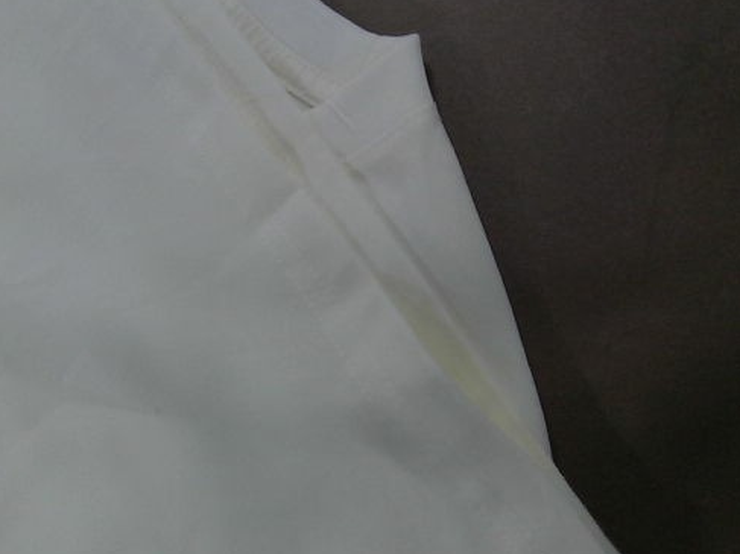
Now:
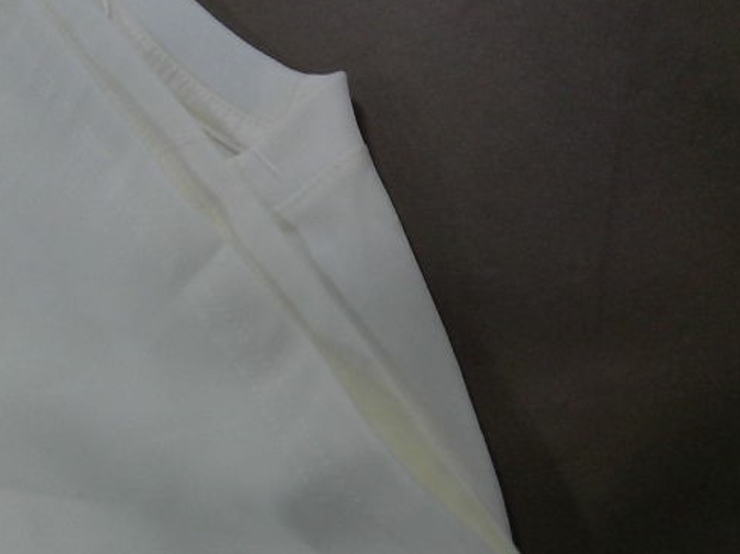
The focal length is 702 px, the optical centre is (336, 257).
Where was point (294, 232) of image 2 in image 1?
[363, 181]
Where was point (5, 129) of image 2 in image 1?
[93, 76]
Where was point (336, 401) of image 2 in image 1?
[396, 333]
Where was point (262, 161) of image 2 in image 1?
[336, 115]
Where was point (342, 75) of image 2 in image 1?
[415, 37]
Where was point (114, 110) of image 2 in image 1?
[198, 62]
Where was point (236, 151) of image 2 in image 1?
[311, 104]
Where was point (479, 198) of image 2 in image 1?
[538, 156]
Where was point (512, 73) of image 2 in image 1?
[576, 42]
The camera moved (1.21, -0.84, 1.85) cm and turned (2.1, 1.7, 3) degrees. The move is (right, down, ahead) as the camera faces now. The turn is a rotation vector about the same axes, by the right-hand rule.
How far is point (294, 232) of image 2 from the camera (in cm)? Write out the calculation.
In image 1: (363, 181)
Lens distortion: small
With the camera's turn undone = (363, 181) rotated by (-2.1, -1.7, -3) degrees = (339, 206)
Parallax in x = 339 - 294 = 45 px
Pixels from centre = 339 - 336 = 3 px
Depth = (focal length * move right - pixels from centre * move ahead) / parallax = (702 * 1.21 - 3 * 1.85) / 45 = (849.42 - 5.55) / 45 = 843.87 / 45 = 18.8 cm
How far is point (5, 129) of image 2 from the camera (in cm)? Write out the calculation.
In image 1: (93, 76)
Lens distortion: small
With the camera's turn undone = (93, 76) rotated by (-2.1, -1.7, -3) degrees = (63, 115)
Parallax in x = 63 - 5 = 58 px
Pixels from centre = 63 - 336 = -273 px
Depth = (focal length * move right - pixels from centre * move ahead) / parallax = (702 * 1.21 - (-273) * 1.85) / 58 = (849.42 - (-505.05)) / 58 = 1354.47 / 58 = 23.4 cm
